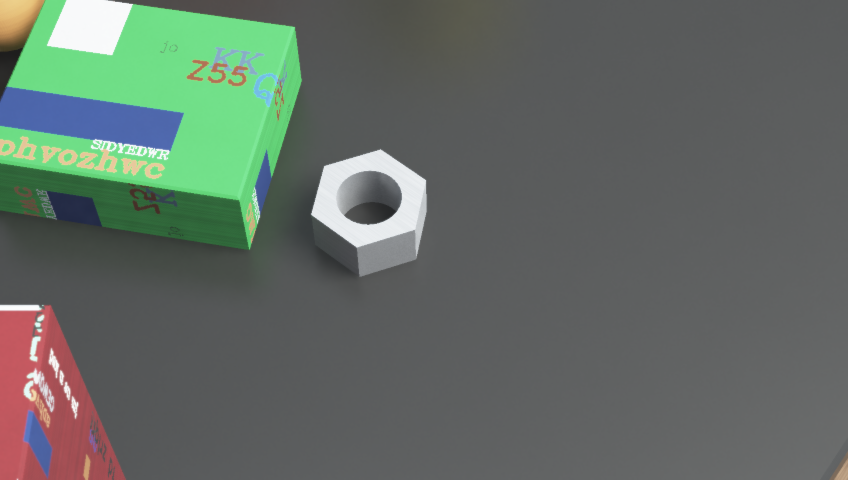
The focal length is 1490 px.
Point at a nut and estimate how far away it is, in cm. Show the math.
Pixel: (364, 187)
Endpoints: (355, 273), (382, 151)
Size in pixels = √((382 - 355)² + (273 - 151)²) = 125 px
Actual size ≈ 3.9 cm
Distance = focal length × actual size / size in pixels = 1490 × 3.9 / 125 = 46.5 cm
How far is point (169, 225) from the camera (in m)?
0.460
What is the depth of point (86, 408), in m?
0.331
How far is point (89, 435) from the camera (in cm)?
33.3
